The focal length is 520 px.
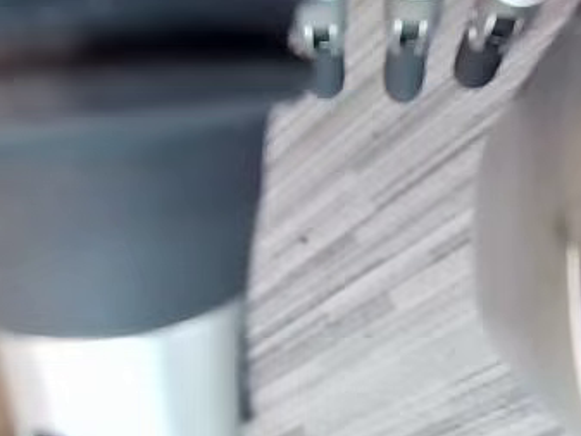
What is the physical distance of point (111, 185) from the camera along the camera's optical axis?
6.0 cm

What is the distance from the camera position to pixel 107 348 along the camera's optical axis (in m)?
0.103

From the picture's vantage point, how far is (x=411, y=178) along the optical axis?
25.28 inches

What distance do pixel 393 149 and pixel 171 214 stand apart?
616 millimetres

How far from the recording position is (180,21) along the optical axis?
0.175 ft

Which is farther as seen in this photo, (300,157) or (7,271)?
(300,157)

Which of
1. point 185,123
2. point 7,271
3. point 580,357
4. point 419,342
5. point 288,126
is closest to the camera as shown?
point 185,123

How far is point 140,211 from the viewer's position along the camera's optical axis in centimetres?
6.5

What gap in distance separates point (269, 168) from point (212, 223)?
70.9 cm

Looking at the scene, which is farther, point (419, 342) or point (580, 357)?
point (419, 342)

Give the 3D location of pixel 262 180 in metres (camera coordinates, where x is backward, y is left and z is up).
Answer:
(-0.072, 0.004, 0.005)

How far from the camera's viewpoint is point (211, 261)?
98 millimetres

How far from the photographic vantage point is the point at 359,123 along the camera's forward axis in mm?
691

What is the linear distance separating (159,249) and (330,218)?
24.62 inches

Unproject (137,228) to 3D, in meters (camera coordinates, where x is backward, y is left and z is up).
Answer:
(-0.088, 0.025, -0.002)

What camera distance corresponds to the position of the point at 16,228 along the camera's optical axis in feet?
0.267

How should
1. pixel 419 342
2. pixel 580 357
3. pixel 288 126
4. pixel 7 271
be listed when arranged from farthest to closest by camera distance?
pixel 288 126 → pixel 419 342 → pixel 580 357 → pixel 7 271

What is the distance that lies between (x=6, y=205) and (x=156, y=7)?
0.101 feet

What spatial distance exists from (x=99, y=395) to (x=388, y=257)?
57.0 centimetres

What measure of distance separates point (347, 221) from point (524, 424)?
1.052 feet

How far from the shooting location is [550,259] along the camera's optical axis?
133 millimetres

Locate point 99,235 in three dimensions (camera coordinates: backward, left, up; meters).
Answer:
(-0.088, 0.031, -0.003)

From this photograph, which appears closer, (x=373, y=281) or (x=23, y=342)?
(x=23, y=342)
